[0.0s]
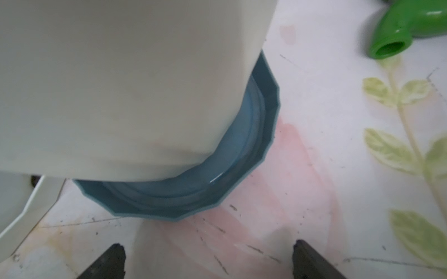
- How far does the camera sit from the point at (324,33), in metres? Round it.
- Measured from the camera, the point at (324,33) is 0.16 m away.
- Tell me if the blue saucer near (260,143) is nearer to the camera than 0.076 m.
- No
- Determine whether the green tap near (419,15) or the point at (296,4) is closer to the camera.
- The green tap near (419,15) and the point at (296,4) differ in depth, and the closer of them is the green tap near (419,15).
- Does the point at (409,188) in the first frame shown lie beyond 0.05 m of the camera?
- Yes
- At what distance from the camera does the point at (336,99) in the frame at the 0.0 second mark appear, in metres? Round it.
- Measured from the camera, the point at (336,99) in the frame at the 0.0 second mark is 0.14 m away.
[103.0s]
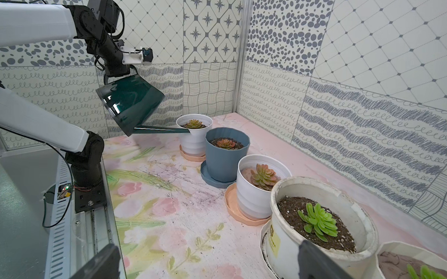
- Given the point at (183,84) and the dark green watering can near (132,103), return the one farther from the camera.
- In terms of distance to the camera, between the point at (183,84) and the dark green watering can near (132,103) the larger belongs to the point at (183,84).
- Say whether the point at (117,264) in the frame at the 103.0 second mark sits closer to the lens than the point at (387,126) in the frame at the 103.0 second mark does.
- Yes
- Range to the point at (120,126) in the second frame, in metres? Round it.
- The camera depth at the point at (120,126) in the second frame is 0.52 m.
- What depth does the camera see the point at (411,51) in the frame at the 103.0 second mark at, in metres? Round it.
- The point at (411,51) in the frame at the 103.0 second mark has a depth from the camera of 0.54 m.
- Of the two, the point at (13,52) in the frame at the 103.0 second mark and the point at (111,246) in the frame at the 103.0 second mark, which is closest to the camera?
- Between the point at (13,52) in the frame at the 103.0 second mark and the point at (111,246) in the frame at the 103.0 second mark, the one closer to the camera is the point at (111,246) in the frame at the 103.0 second mark.
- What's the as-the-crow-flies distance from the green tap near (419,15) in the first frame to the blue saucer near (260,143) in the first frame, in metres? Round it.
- The green tap near (419,15) in the first frame and the blue saucer near (260,143) in the first frame are 0.13 m apart.
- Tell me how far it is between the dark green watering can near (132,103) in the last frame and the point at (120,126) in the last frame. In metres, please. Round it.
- The straight-line distance between the dark green watering can near (132,103) in the last frame and the point at (120,126) in the last frame is 0.07 m.
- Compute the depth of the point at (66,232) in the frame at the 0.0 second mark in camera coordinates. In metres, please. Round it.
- From where the picture was taken, the point at (66,232) in the frame at the 0.0 second mark is about 0.11 m away.
